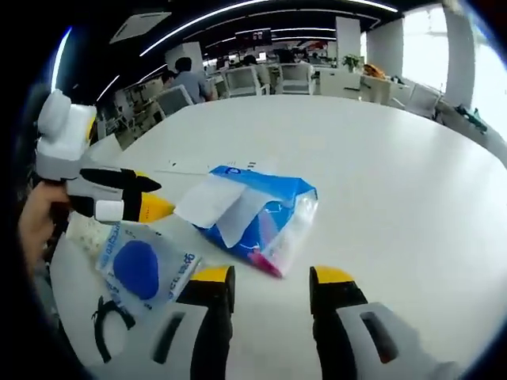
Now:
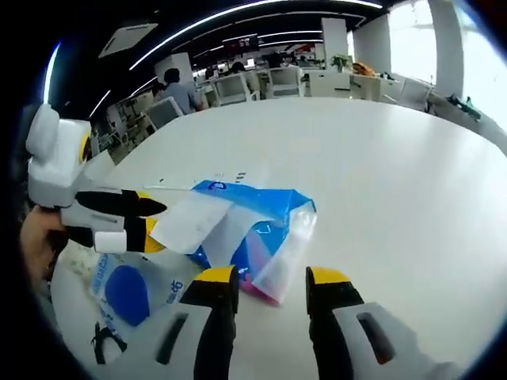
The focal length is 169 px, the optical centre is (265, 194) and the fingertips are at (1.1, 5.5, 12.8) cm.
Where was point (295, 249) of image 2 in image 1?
[298, 230]
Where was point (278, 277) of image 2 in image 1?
[283, 252]
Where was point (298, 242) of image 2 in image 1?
[301, 225]
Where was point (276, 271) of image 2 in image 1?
[282, 246]
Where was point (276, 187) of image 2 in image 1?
[285, 175]
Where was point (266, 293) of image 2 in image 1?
[272, 264]
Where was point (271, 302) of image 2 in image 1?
[276, 273]
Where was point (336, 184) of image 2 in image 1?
[338, 179]
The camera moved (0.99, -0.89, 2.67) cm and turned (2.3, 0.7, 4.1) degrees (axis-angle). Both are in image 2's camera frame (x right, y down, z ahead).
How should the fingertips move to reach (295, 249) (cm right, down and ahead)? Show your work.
Match in image 1: (298, 230)
Lens distortion: too large to triangulate
Depth by eye ≈ 16.2 cm
Right of the camera ≈ 3.0 cm
Down from the camera ≈ 5.6 cm
From the fingertips = (right, down, depth) - fingertips = (3.0, 5.6, 16.2) - (1.1, 5.5, 12.8) = (1.9, 0.1, 3.4) cm
Is that point where the fingertips would close? no
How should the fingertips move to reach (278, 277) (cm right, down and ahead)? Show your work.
Match in image 1: (283, 252)
Lens distortion: too large to triangulate
Depth by eye ≈ 14.3 cm
Right of the camera ≈ 1.2 cm
Down from the camera ≈ 7.8 cm
From the fingertips = (right, down, depth) - fingertips = (1.2, 7.8, 14.3) - (1.1, 5.5, 12.8) = (0.1, 2.3, 1.5) cm
Is that point where the fingertips would close? no
